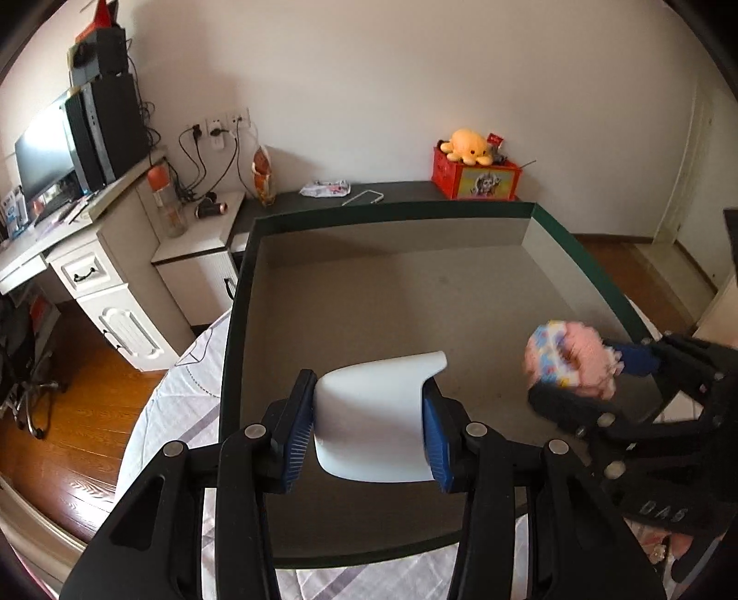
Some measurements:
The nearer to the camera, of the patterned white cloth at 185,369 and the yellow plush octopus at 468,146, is the patterned white cloth.
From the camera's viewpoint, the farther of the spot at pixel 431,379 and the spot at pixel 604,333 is the spot at pixel 604,333.
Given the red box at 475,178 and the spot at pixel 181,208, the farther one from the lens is the red box at 475,178.
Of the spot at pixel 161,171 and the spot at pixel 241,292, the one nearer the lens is the spot at pixel 241,292.
